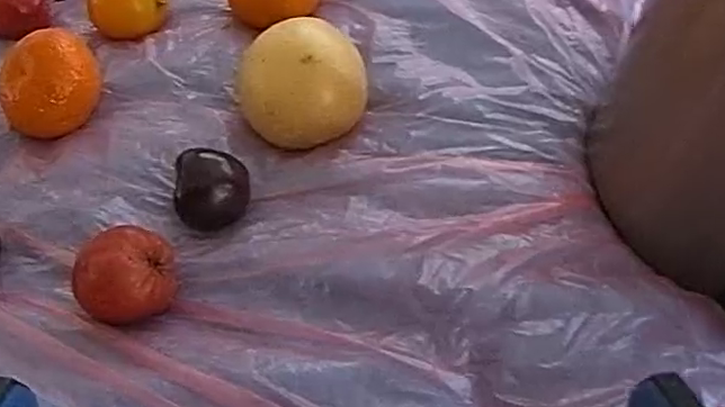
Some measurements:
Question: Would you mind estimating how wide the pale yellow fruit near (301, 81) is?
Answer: Looks like 5.1 cm.

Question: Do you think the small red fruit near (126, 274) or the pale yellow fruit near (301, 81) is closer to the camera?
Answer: The small red fruit is in front.

